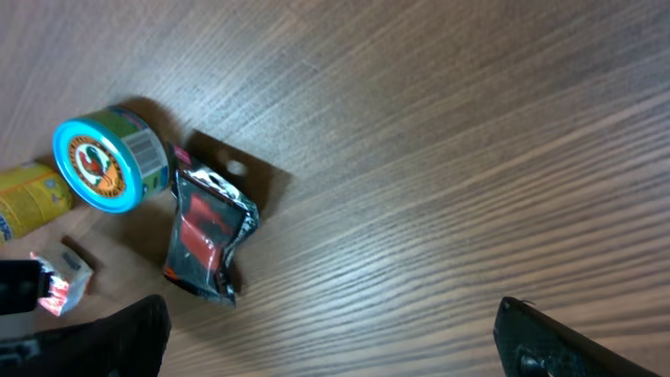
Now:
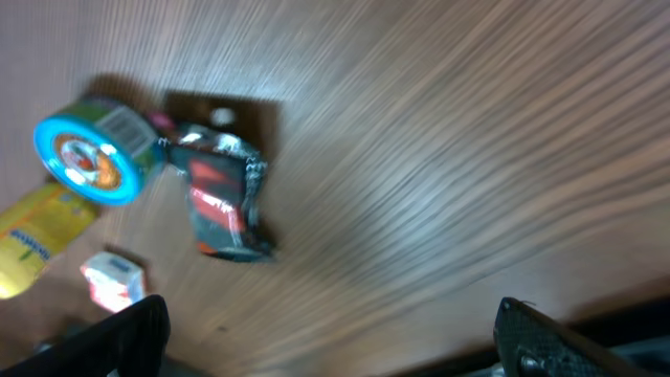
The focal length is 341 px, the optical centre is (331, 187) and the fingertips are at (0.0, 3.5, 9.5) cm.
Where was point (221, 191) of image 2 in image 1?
[211, 230]
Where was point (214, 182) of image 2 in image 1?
[207, 220]
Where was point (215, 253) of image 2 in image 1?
[177, 280]
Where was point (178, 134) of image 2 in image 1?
[189, 169]
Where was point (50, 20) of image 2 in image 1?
[119, 43]
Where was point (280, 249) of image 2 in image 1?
[241, 295]
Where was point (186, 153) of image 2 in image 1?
[190, 187]
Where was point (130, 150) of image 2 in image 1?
[142, 170]
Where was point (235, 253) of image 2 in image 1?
[196, 286]
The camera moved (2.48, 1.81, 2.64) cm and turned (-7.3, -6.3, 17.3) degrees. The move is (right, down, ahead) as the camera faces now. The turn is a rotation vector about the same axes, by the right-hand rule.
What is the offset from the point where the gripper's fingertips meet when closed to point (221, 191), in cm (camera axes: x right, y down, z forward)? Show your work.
Match in image 1: (211, 230)
Lens distortion: small
With the camera's turn undone = (211, 230) rotated by (7.3, 6.3, -17.3) degrees = (263, 213)
Parallax in x = 263 - 221 = 42 px
Pixels from centre = 263 - 331 = -68 px
Depth = (focal length * move right - pixels from centre * move ahead) / parallax = (341 * 2.48 - (-68) * 2.64) / 42 = (845.68 - (-179.52)) / 42 = 1025.2 / 42 = 24.4 cm
Right of the camera = (x - centre x) * depth / focal length = (221 - 331) * 24.4 / 341 = -7.9 cm
Down from the camera = (y - centre y) * depth / focal length = (191 - 187) * 24.4 / 341 = 0.3 cm
From the fingertips = (right, down, depth) - fingertips = (-7.9, 0.3, 24.4) - (0.0, 3.5, 9.5) = (-7.9, -3.2, 14.9) cm
Between the fingers? no
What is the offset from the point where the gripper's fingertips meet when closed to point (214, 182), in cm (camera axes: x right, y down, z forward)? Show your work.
Match in image 1: (207, 220)
Lens distortion: small
With the camera's turn undone = (207, 220) rotated by (7.3, 6.3, -17.3) degrees = (257, 205)
Parallax in x = 257 - 214 = 43 px
Pixels from centre = 257 - 331 = -74 px
Depth = (focal length * move right - pixels from centre * move ahead) / parallax = (341 * 2.48 - (-74) * 2.64) / 43 = (845.68 - (-195.36)) / 43 = 1041.04 / 43 = 24.2 cm
Right of the camera = (x - centre x) * depth / focal length = (214 - 331) * 24.2 / 341 = -8.3 cm
Down from the camera = (y - centre y) * depth / focal length = (182 - 187) * 24.2 / 341 = -0.4 cm
From the fingertips = (right, down, depth) - fingertips = (-8.3, -0.4, 24.2) - (0.0, 3.5, 9.5) = (-8.3, -3.9, 14.7) cm
Between the fingers? no
